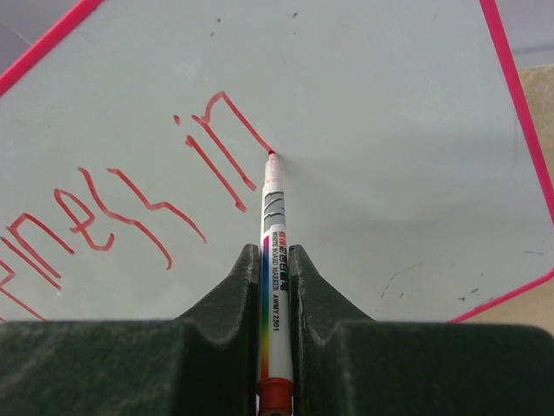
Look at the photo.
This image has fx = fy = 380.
Operator: quick q: point (442, 243) farther from cam than point (543, 301)?
1) Yes
2) No
Robot: 2
Operator: Point (497, 178) and point (548, 274): which of them is farther from the lens?
1) point (497, 178)
2) point (548, 274)
Robot: 2
Operator: Find the distance between point (460, 22) and the camera.
1) 0.088 m
2) 0.163 m
3) 0.303 m
Robot: 2
Operator: From this vantage point, how far off is point (511, 126)?
1) 0.040 m
2) 0.188 m
3) 0.086 m
Robot: 2
